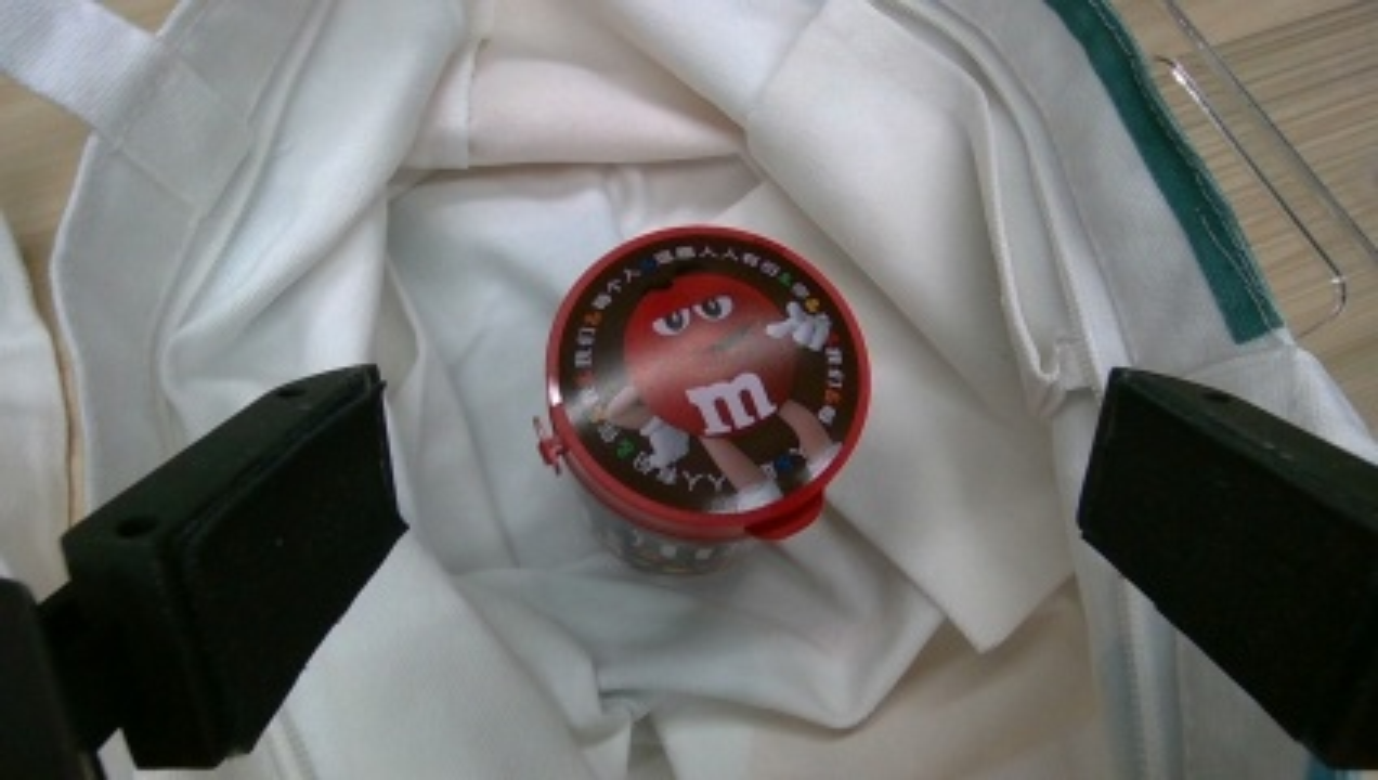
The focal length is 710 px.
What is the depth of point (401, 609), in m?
0.14
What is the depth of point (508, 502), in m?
0.21
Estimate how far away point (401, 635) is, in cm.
14.3
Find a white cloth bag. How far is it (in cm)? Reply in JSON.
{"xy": [372, 167], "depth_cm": 18.5}
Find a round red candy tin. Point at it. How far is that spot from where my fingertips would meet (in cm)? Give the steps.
Where the fingertips would meet: pixel (749, 437), depth: about 11.4 cm
Round red candy tin: pixel (706, 355), depth: about 13.8 cm
Forward = object depth - fingertip depth = 13.8 - 11.4 = 2.4 cm
Right of the fingertips: about -0.6 cm
Down from the fingertips: about -1.4 cm
Straight-line distance = sqrt(forward^2 + right^2 + down^2) = sqrt(2.4^2 + (-0.6)^2 + (-1.4)^2) = 2.8 cm
